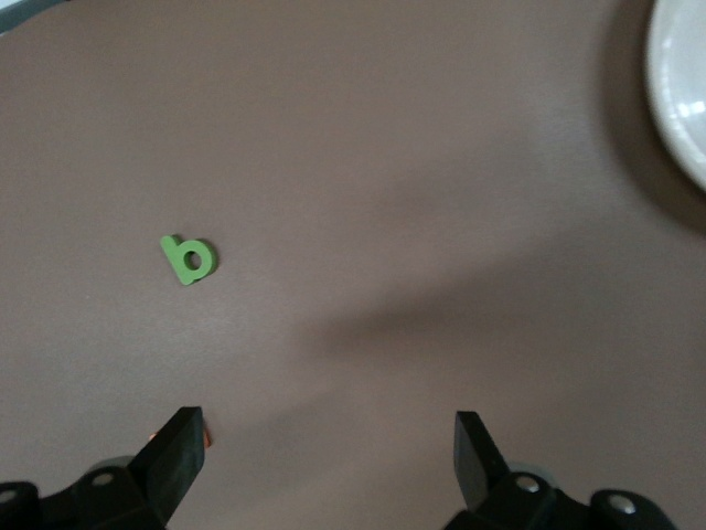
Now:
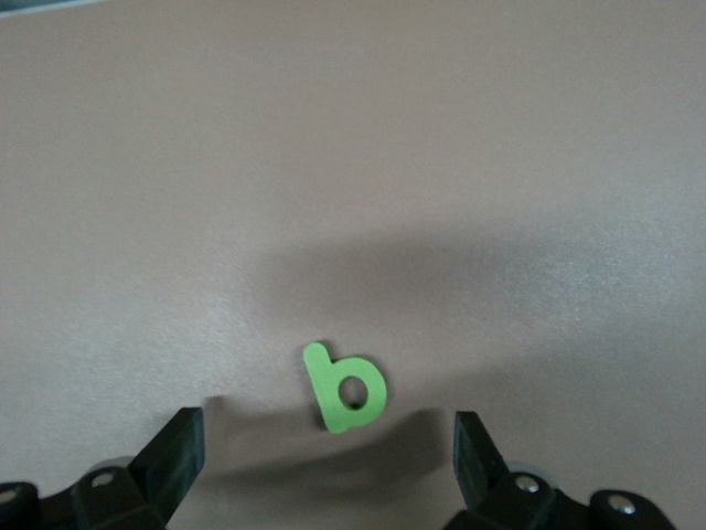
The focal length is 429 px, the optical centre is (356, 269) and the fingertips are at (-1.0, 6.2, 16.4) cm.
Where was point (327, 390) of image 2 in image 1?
[177, 262]
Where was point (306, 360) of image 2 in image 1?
[163, 247]
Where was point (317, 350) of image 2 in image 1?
[167, 239]
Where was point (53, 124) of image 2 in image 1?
out of view
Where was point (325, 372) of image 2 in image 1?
[174, 251]
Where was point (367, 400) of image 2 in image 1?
[201, 263]
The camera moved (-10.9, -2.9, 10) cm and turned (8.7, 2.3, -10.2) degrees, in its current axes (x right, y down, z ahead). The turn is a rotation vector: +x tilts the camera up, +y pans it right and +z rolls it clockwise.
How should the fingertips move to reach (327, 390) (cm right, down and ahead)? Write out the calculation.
Same point in image 1: (177, 262)
Lens distortion: small
With the camera's turn undone = (177, 262) rotated by (-8.7, -2.3, 10.2) degrees = (154, 294)
Parallax in x = 154 - 327 = -173 px
Pixels from centre = 154 - 356 = -202 px
Depth = (focal length × move right - pixels from centre × move ahead) / parallax = (429 × (-10.9) - (-202) × 10) / (-173) = (-4676.1 - (-2020)) / (-173) = -2656.1 / (-173) = 15.4 cm
Right of the camera = (x - centre x) × depth / focal length = (327 - 356) × 15.4 / 429 = -1.0 cm
Down from the camera = (y - centre y) × depth / focal length = (390 - 269) × 15.4 / 429 = 4.3 cm
From the fingertips = (right, down, depth) - fingertips = (-1.0, 4.3, 15.4) - (-1.0, 6.2, 16.4) = (0.0, -1.9, -1.0) cm
Would closing now pinch that exact spot? no
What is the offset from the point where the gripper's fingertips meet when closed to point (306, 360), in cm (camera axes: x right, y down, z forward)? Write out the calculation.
Same point in image 1: (163, 247)
Lens distortion: small
With the camera's turn undone = (163, 247) rotated by (-8.7, -2.3, 10.2) degrees = (144, 276)
Parallax in x = 144 - 306 = -162 px
Pixels from centre = 144 - 356 = -212 px
Depth = (focal length × move right - pixels from centre × move ahead) / parallax = (429 × (-10.9) - (-212) × 10) / (-162) = (-4676.1 - (-2120)) / (-162) = -2556.1 / (-162) = 15.8 cm
Right of the camera = (x - centre x) × depth / focal length = (306 - 356) × 15.8 / 429 = -1.8 cm
Down from the camera = (y - centre y) × depth / focal length = (360 - 269) × 15.8 / 429 = 3.4 cm
From the fingertips = (right, down, depth) - fingertips = (-1.8, 3.4, 15.8) - (-1.0, 6.2, 16.4) = (-0.8, -2.8, -0.6) cm
Would closing now pinch that exact spot? no
